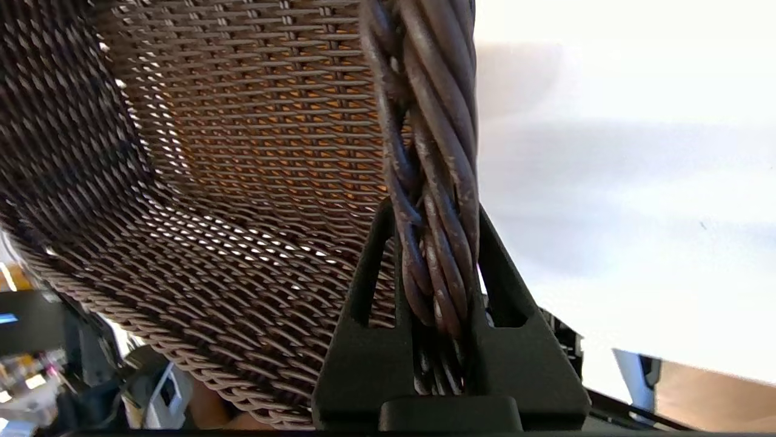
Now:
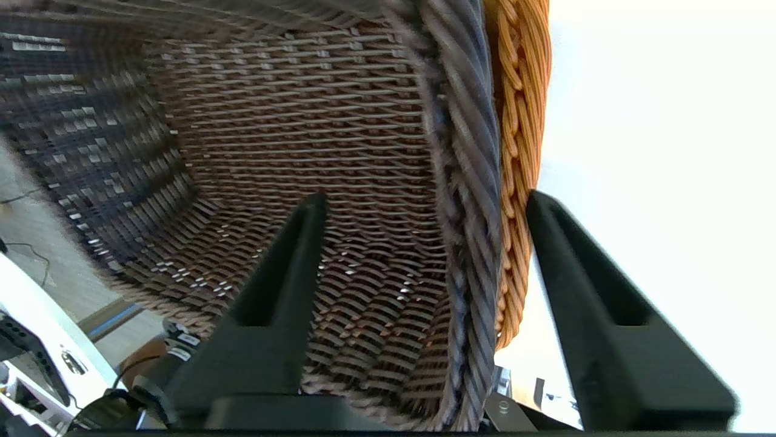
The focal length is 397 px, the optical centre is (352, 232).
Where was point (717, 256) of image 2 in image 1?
[584, 163]
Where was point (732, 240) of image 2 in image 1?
[591, 145]
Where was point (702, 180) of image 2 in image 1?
[550, 94]
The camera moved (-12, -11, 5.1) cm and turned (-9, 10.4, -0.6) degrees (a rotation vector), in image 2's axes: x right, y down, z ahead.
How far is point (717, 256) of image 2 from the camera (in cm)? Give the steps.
In image 1: (584, 163)
Lens distortion: too large to triangulate
Depth by eye ≈ 24.2 cm
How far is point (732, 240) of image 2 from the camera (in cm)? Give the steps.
In image 1: (591, 145)
Lens distortion: too large to triangulate
Depth by eye ≈ 23.6 cm
